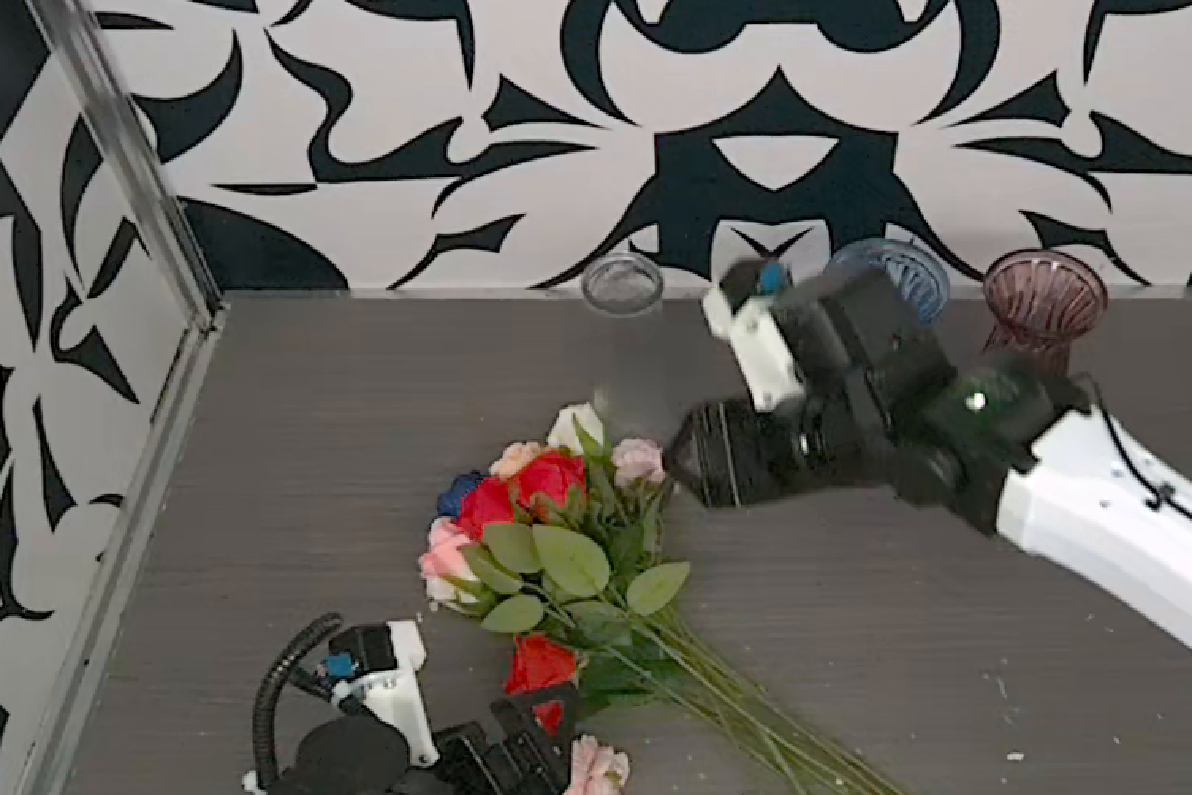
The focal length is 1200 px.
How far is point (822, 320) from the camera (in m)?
0.623
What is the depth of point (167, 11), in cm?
102.7
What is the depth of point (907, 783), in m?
0.910
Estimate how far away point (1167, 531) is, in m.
0.527
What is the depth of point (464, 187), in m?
1.196
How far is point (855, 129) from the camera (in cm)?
114.2
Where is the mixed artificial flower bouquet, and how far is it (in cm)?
(678, 764), 91.8 cm
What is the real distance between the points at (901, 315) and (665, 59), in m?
0.548
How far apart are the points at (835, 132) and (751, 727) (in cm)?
56.5
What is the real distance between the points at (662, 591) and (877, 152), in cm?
50.9
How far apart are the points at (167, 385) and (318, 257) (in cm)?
20.5
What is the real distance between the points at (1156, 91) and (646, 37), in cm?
47.5
